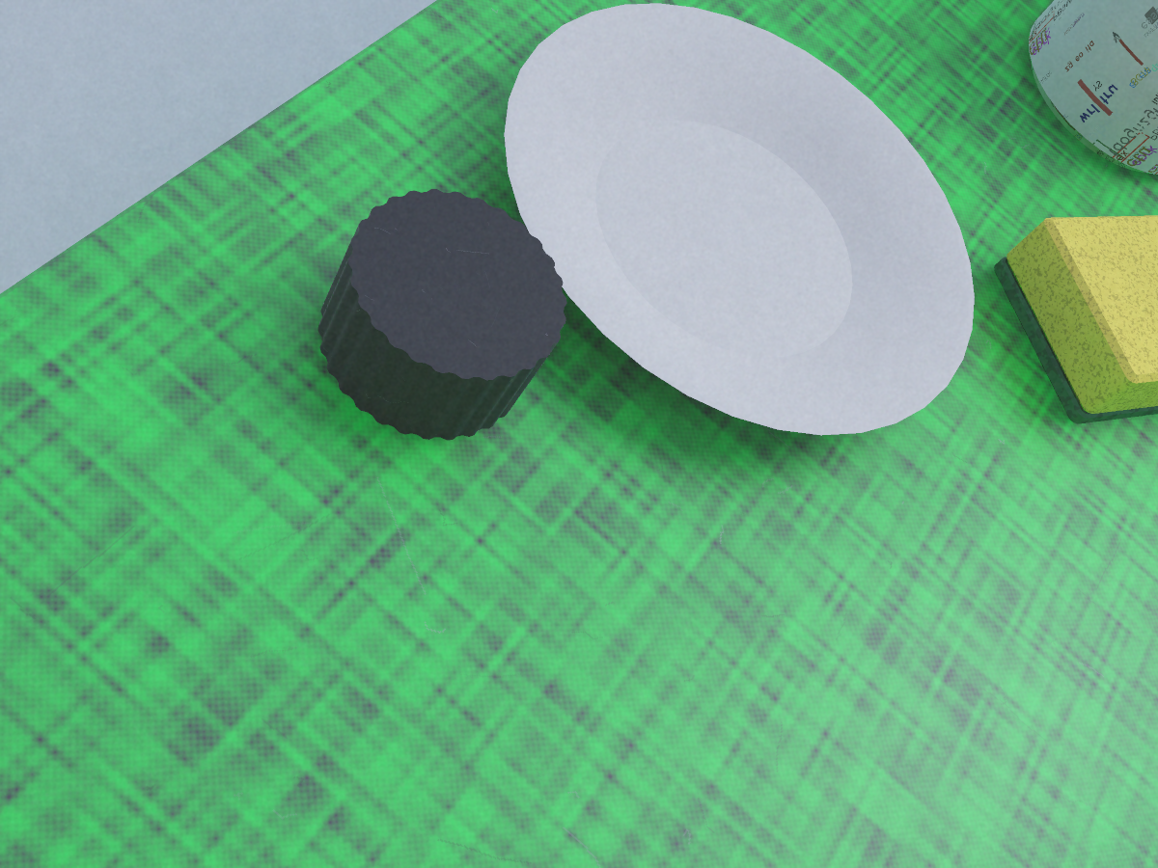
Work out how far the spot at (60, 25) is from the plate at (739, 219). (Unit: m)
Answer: 0.951 m.
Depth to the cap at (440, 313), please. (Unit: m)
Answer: 0.338 m.
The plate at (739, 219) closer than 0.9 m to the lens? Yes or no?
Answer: Yes.
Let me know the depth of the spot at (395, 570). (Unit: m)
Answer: 0.334 m.
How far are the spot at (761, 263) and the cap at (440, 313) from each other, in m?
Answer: 0.134 m.
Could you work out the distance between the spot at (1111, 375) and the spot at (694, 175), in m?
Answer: 0.150 m.
